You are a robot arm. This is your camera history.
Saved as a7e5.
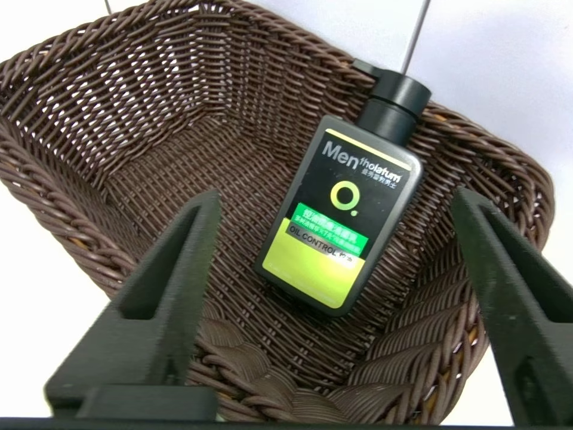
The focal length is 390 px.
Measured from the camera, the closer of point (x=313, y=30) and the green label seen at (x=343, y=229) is the green label seen at (x=343, y=229).
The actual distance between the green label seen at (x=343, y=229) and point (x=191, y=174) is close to 15.0 centimeters.
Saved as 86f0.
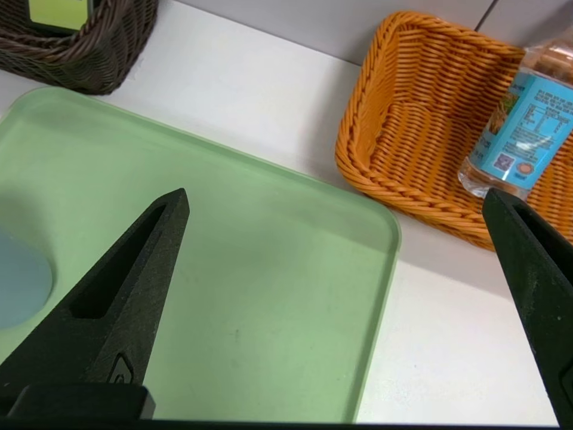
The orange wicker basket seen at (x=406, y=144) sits 39.2 centimeters from the camera.
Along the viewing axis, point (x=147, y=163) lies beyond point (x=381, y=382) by 5.6 centimeters.
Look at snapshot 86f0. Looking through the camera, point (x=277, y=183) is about 37.3 centimeters away.
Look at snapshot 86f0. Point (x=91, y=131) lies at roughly 37.7 centimeters from the camera.
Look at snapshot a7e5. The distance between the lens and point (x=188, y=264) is 9.1 centimeters.
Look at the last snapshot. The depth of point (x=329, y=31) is 41.6 centimeters.
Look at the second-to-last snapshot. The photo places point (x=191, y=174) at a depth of 31.0 centimeters.
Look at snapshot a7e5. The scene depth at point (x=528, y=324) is 7.4 centimeters.
